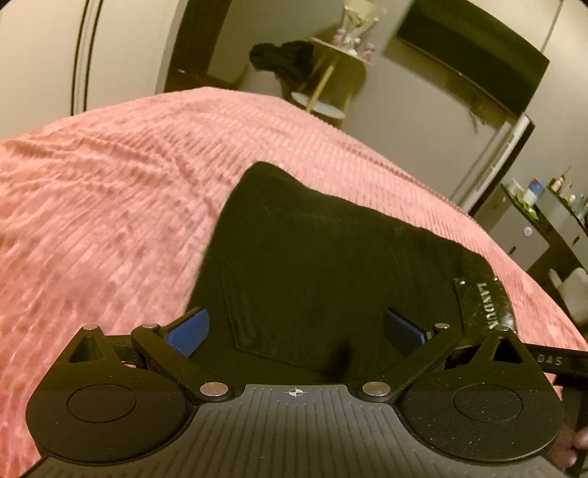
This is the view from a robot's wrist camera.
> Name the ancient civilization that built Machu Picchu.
The Inca
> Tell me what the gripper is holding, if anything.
The gripper's jaws are open and don't appear to be holding anything.
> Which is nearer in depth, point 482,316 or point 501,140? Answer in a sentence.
Point 482,316 is nearer the lens.
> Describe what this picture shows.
A dark folded garment lies on a pink ribbed bedspread in front of a black gripper, with a wall-mounted screen and some furniture in the background.
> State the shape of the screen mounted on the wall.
The screen on the wall is rectangular.
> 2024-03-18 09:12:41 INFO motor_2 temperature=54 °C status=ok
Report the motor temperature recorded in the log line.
The recorded motor temperature is 54 °C.
